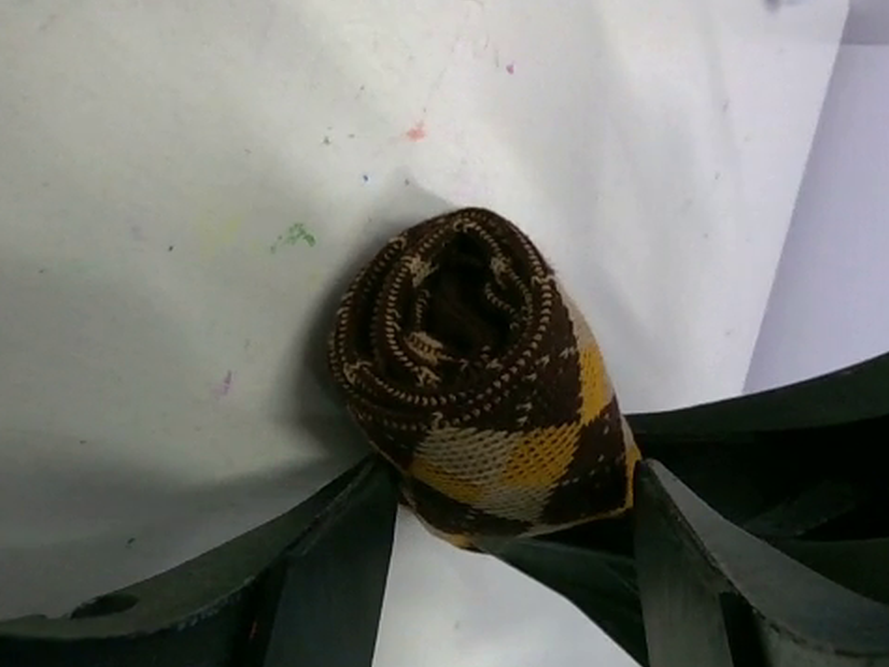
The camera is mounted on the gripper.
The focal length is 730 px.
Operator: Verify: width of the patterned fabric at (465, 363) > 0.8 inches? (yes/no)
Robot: Yes.
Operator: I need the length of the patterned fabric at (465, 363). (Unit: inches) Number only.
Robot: 2.6
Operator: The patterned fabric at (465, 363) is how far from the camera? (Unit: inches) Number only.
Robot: 4.9
